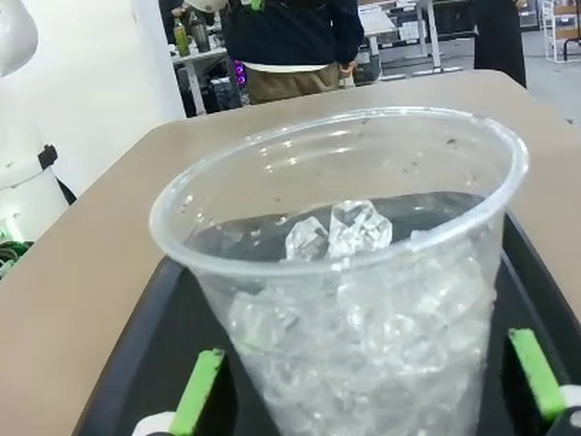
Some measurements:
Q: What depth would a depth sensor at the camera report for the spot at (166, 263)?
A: Roughly 38.8 centimetres
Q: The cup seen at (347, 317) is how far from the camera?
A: Roughly 10.5 centimetres
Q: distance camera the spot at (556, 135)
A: Roughly 43.5 centimetres
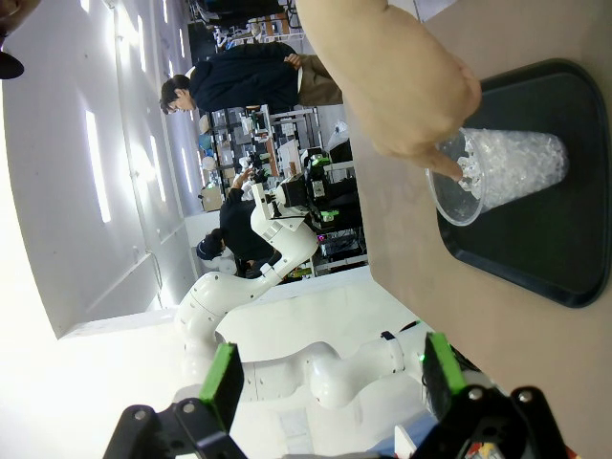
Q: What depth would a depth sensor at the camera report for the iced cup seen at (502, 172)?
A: Roughly 26.2 centimetres
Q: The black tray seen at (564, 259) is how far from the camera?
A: Roughly 33.5 centimetres
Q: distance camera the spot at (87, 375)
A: Roughly 147.8 centimetres
